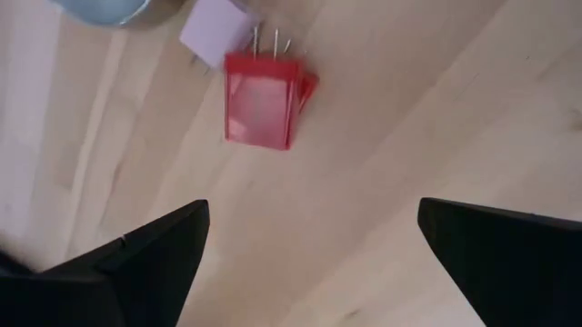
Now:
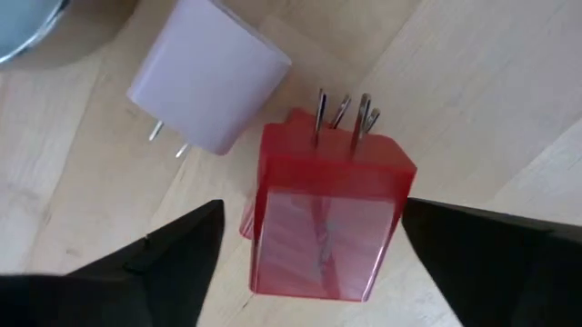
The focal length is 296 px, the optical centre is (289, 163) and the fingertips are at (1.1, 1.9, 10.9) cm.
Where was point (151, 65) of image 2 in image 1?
[188, 21]
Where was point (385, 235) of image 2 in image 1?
[284, 99]
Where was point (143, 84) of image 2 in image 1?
[185, 31]
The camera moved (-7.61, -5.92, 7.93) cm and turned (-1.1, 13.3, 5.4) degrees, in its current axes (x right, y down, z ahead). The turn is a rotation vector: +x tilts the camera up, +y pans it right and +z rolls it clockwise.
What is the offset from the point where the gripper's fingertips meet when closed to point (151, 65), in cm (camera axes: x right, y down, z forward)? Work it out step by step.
Same point in image 1: (188, 21)
Lens distortion: small
Corrected for the turn = (188, 21) rotated by (1.1, -13.3, -5.4) degrees = (86, 11)
Shift in x = 86 - 151 = -65 px
Pixels from centre = 86 - 289 = -203 px
Depth = (focal length × move right - pixels from centre × move ahead) / shift = (296 × (-7.61) - (-203) × 7.93) / (-65) = (-2252.56 - (-1609.79)) / (-65) = -642.77 / (-65) = 9.9 cm
Right of the camera = (x - centre x) × depth / focal length = (151 - 289) × 9.9 / 296 = -4.6 cm
Down from the camera = (y - centre y) × depth / focal length = (65 - 163) × 9.9 / 296 = -3.3 cm
Offset = (right, down, depth) - fingertips = (-4.6, -3.3, 9.9) - (1.1, 1.9, 10.9) = (-5.7, -5.2, -1.0) cm
Would closing now pinch that exact spot? no
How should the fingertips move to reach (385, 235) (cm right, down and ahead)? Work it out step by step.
Same point in image 1: (284, 99)
Lens distortion: small
Corrected for the turn = (284, 99) rotated by (1.1, -13.3, -5.4) degrees = (207, 95)
Shift in x = 207 - 385 = -178 px
Pixels from centre = 207 - 289 = -82 px
Depth = (focal length × move right - pixels from centre × move ahead) / shift = (296 × (-7.61) - (-82) × 7.93) / (-178) = (-2252.56 - (-650.26)) / (-178) = -1602.3 / (-178) = 9.0 cm
Right of the camera = (x - centre x) × depth / focal length = (385 - 289) × 9.0 / 296 = 2.9 cm
Down from the camera = (y - centre y) × depth / focal length = (235 - 163) × 9.0 / 296 = 2.2 cm
Offset = (right, down, depth) - fingertips = (2.9, 2.2, 9.0) - (1.1, 1.9, 10.9) = (1.8, 0.3, -1.9) cm
Would closing now pinch that exact spot? yes
